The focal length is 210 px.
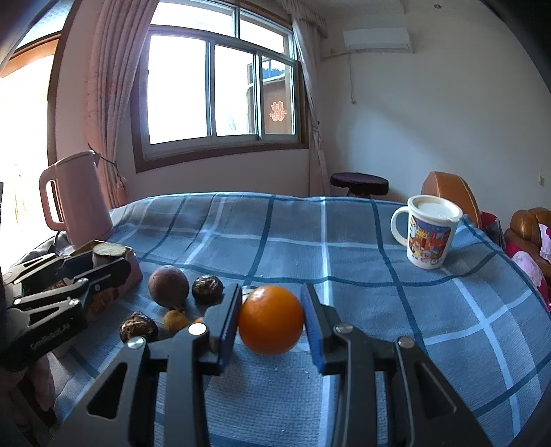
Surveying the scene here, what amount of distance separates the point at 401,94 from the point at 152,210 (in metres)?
2.528

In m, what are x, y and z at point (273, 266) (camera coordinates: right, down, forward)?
(0.007, 0.045, 0.304)

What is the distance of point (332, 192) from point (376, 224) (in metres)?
2.224

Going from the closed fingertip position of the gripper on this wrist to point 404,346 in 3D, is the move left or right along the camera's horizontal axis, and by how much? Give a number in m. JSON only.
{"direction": "right", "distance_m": 0.048}

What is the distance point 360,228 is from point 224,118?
5.193ft

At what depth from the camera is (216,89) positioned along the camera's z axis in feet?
4.423

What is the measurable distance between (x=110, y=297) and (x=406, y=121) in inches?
102.58

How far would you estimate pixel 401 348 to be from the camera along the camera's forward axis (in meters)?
0.057

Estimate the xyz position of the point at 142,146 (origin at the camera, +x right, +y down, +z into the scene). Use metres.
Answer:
(-0.752, -0.527, 1.002)

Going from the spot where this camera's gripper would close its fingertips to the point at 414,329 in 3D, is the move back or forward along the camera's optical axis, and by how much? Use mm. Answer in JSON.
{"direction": "forward", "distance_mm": 42}

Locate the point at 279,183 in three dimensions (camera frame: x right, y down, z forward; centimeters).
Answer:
(10.1, -51.7, 207.4)

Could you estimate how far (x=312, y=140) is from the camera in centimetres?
224.0

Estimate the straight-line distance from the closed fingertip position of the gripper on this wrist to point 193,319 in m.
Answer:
0.131

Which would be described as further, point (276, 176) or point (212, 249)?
point (276, 176)

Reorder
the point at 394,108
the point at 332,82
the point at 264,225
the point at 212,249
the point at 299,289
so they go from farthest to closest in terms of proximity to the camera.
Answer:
the point at 332,82, the point at 394,108, the point at 264,225, the point at 212,249, the point at 299,289

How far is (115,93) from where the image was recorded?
0.671 meters

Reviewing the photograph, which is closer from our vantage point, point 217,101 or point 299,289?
point 299,289

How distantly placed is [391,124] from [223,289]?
247.1 centimetres

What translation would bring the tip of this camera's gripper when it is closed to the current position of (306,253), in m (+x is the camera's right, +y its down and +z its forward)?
(0.057, -0.007, 0.198)

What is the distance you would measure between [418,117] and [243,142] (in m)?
1.876

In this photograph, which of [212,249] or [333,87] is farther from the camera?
[333,87]

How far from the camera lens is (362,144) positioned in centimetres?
214.7

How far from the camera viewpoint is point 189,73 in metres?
1.123

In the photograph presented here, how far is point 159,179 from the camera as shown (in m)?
1.159

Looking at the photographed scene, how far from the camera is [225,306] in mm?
92

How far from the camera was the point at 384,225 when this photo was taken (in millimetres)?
349

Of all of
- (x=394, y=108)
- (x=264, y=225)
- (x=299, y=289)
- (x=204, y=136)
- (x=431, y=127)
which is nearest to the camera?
(x=299, y=289)
